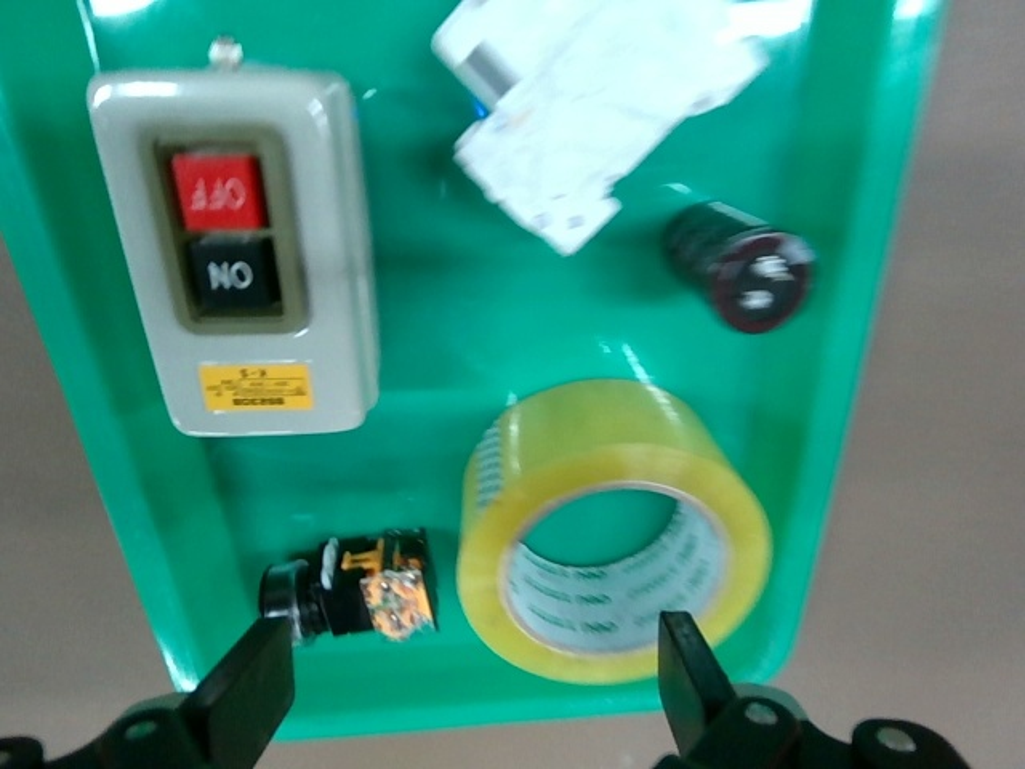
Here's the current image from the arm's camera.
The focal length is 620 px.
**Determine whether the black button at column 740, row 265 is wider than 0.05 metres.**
No.

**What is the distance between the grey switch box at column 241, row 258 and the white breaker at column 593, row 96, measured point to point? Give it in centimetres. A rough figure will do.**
10 centimetres.

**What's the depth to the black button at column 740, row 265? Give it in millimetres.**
172 millimetres.

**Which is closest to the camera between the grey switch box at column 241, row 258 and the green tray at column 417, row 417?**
The grey switch box.

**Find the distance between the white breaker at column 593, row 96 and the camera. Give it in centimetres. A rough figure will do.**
16 centimetres.

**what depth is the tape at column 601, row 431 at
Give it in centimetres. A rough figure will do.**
21 centimetres.

